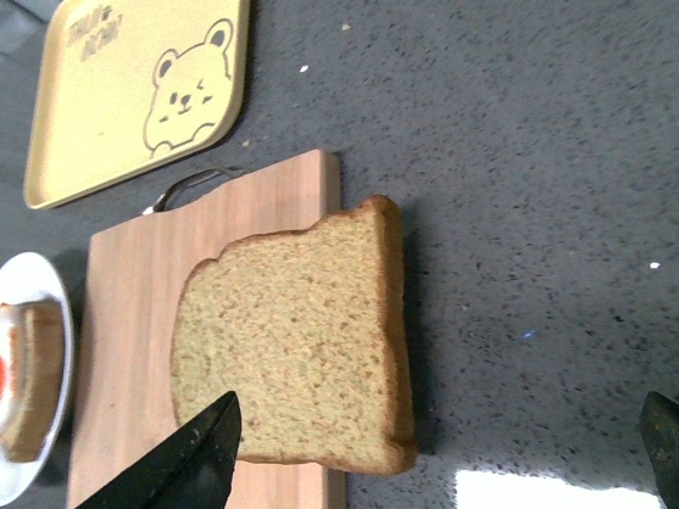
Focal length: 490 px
Distance the end effector must still advance to draw even with the tray at (142,78) (millimeters)? Answer in JSON.
Answer: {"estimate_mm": 367}
Does pointing the jaws straight at the tray at (142,78) require an upward or a downward shift in the gripper camera image? Answer in JSON.
Answer: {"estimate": "up"}
The tray at (142,78) on the left side of the tool? Answer in JSON.
Answer: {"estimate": true}
